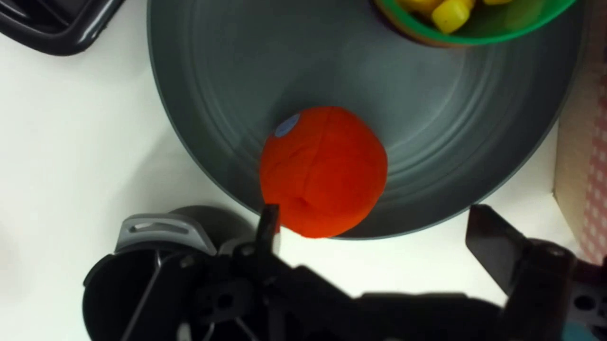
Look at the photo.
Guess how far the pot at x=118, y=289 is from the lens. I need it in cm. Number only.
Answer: 24.7
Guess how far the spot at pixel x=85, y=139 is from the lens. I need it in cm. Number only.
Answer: 27.7
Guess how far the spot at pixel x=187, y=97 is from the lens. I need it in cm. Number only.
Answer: 23.9
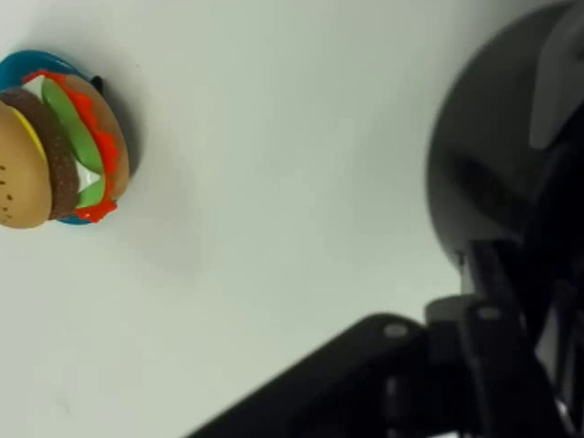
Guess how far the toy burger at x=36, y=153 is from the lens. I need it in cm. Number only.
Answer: 31.8
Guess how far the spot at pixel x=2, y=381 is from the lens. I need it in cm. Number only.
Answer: 52.1
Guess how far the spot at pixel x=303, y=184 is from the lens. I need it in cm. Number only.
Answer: 33.0
